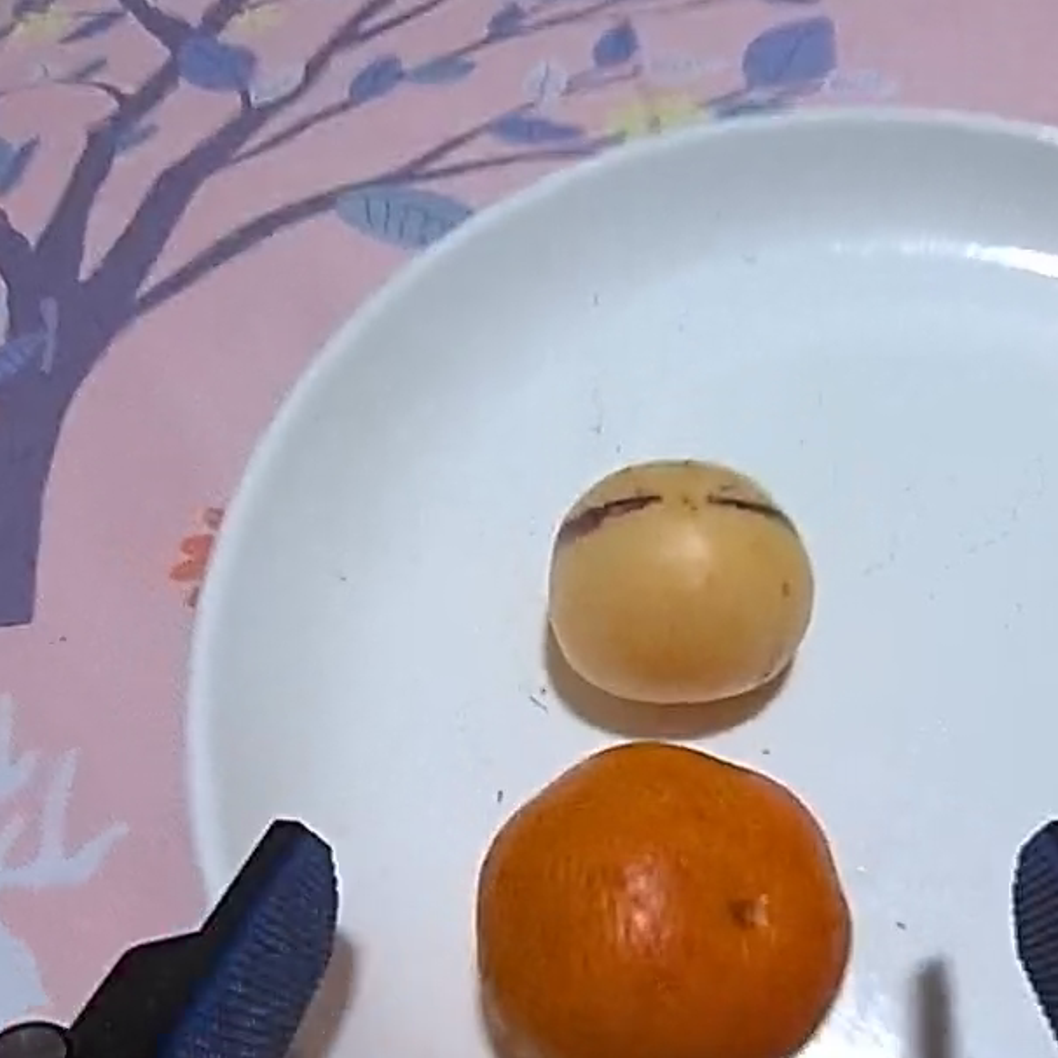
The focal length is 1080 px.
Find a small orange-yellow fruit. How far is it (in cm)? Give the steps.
Location: (683, 583)
Endpoints: (550, 583), (812, 583)
Size in the image = 812 - 550 = 262 px
Physical size ≈ 4.0 cm
Depth = focal length * physical size / size in the image = 1080 * 4.0 / 262 = 16.5 cm
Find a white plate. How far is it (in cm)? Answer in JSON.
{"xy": [926, 323], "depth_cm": 22.6}
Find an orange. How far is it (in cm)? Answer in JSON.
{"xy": [664, 929], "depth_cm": 11.5}
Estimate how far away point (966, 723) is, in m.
0.17
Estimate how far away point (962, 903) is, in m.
0.16
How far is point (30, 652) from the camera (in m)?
0.19
